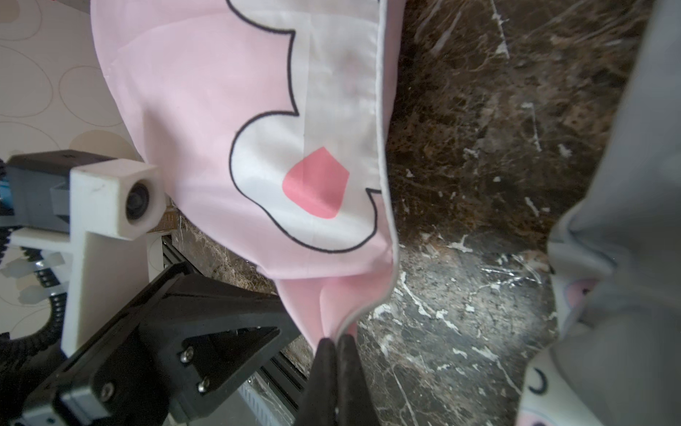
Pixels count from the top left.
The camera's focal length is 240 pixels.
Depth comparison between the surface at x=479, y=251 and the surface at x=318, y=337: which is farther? The surface at x=479, y=251
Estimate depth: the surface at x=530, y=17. 12.2 cm
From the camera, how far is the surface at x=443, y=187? 15.7 cm
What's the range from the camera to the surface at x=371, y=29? 8.9 cm
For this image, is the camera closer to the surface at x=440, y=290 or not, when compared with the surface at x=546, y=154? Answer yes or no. No
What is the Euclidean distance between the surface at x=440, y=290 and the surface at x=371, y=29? 14.4 cm
